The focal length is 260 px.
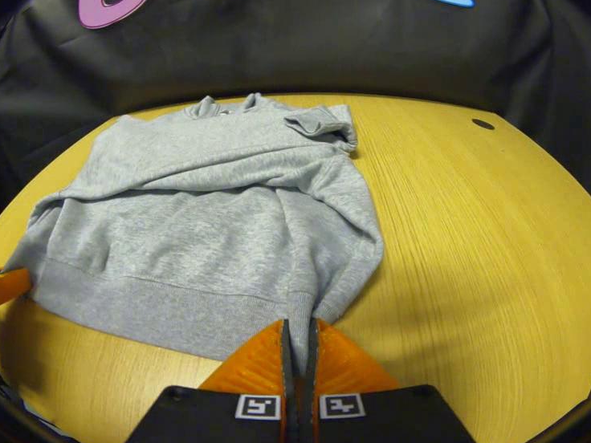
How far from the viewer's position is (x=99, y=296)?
15.5 centimetres

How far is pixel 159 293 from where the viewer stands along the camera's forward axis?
6.39 inches

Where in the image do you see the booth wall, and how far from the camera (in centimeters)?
[267, 50], 43.6 centimeters

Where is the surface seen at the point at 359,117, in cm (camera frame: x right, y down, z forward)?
(10.9, -20.1, 39.8)

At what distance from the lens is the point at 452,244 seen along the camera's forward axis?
187 millimetres

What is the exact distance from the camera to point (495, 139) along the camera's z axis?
355mm

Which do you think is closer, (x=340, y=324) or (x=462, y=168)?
(x=340, y=324)

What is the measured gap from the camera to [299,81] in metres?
0.491

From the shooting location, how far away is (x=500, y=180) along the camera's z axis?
0.837ft

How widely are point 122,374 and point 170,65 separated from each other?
0.649 meters

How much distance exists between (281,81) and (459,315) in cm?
57.1

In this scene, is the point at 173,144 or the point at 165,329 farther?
the point at 173,144

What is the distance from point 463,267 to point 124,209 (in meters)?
0.326

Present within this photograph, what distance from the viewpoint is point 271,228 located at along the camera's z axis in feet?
0.669

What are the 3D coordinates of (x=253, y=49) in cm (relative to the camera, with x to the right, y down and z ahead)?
(-9.3, -42.0, 43.2)

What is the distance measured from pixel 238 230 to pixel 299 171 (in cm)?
8.8

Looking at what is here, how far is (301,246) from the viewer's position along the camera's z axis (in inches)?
7.15

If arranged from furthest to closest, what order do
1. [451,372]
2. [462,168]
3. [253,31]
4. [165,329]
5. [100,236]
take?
[253,31]
[462,168]
[100,236]
[165,329]
[451,372]
